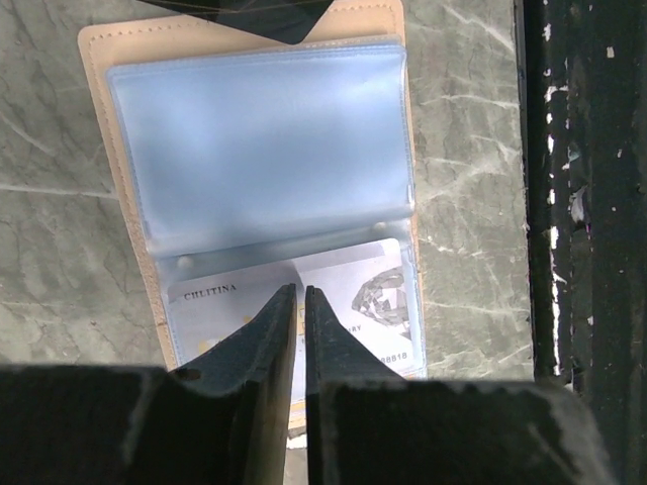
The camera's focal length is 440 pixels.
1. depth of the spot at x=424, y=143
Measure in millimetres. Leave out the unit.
167
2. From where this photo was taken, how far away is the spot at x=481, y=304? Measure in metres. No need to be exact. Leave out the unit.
0.19
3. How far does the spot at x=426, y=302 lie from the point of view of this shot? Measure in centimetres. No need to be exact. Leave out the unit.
19
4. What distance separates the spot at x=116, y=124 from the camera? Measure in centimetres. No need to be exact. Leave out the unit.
14
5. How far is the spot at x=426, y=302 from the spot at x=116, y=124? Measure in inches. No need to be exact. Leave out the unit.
5
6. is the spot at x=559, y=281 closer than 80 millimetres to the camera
No.
